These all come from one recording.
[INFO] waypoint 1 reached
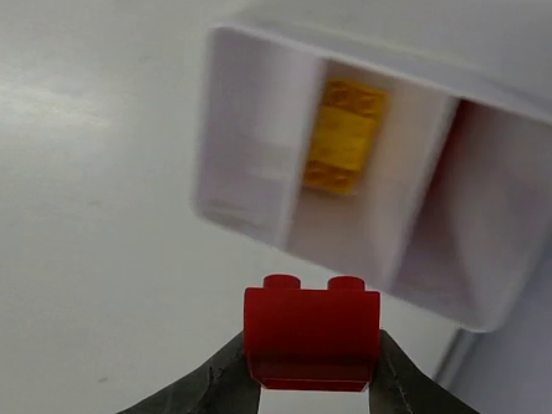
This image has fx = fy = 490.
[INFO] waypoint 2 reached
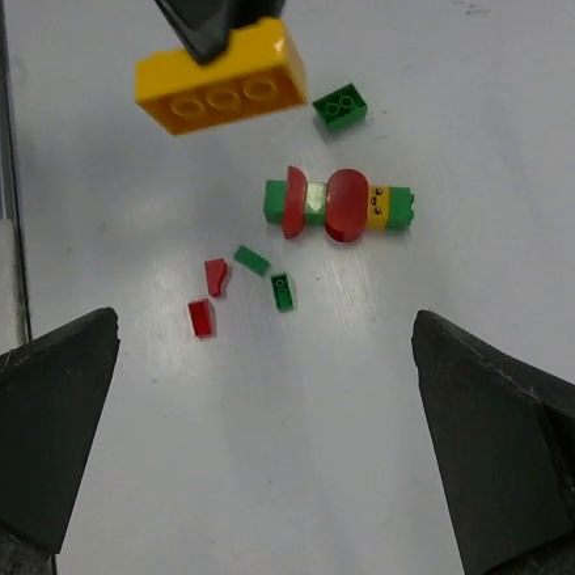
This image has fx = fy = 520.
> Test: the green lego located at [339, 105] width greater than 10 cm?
No
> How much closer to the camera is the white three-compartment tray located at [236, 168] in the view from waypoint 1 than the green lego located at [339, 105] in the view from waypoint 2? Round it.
21 cm
